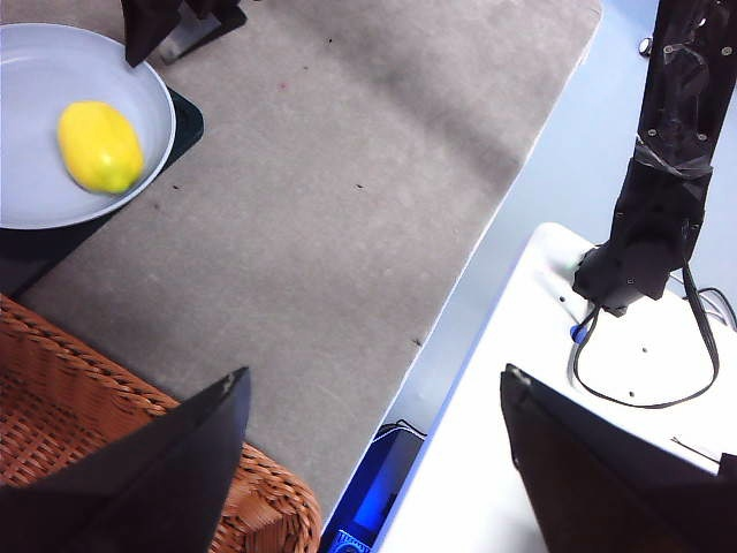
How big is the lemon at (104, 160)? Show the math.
Physical span: about 7.4 cm
Edge pixels: (84, 101), (115, 193)
Span in the image = sqrt((115 - 84)^2 + (193 - 101)^2) = 97 px
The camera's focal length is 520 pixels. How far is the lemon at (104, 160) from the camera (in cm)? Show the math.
Distance from the camera = focal length * physical span / span in the image = 520 * 7.4 / 97 = 39.7 cm
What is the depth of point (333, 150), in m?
0.522
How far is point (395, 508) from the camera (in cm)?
39.7
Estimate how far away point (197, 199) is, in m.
0.460
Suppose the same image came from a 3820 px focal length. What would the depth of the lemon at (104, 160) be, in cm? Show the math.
Distance from the camera = focal length * physical span / span in the image = 3820 * 7.4 / 97 = 291.4 cm
